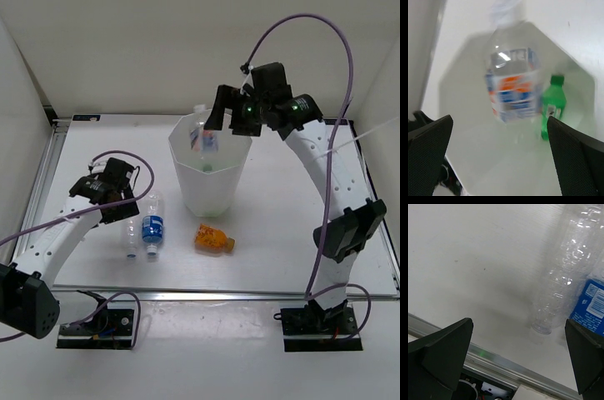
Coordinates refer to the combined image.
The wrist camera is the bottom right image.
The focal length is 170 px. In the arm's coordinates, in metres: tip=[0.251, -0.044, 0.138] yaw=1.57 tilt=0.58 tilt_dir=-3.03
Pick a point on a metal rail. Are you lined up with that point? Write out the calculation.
Metal rail: at (518, 368)
Where the gripper would land: (526, 290)
Offset right in the picture ~ -0.017 m
Offset up in the picture ~ -0.157 m
Picture right, in the arm's axes = (cos(yaw), sin(yaw)) = (cos(1.57), sin(1.57)) = (0.001, 1.000)
Picture up, in the arm's axes = (-sin(yaw), cos(yaw)) = (-1.000, 0.001)
Move = offset right * picture right + offset up * picture up = -0.017 * (0.001, 1.000) + (-0.157) * (-1.000, 0.001) = (0.157, -0.017) m
Target = tip + move = (0.251, -0.044) + (0.157, -0.017) = (0.408, -0.061) m
Length of the move = sqrt(0.157**2 + (-0.017)**2) = 0.158 m
Lined up (within 0.02 m)? 0.158 >= 0.02, so no
